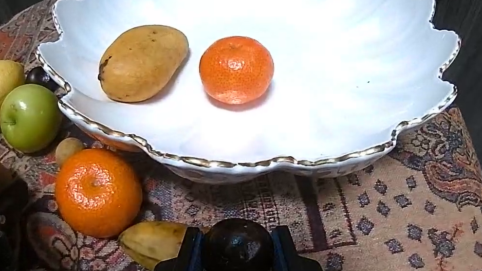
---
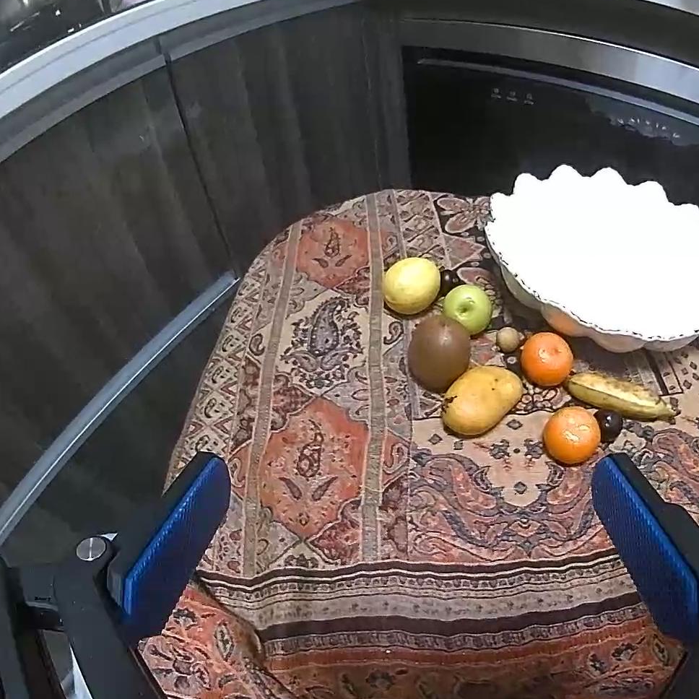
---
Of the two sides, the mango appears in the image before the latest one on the left.
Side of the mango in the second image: right.
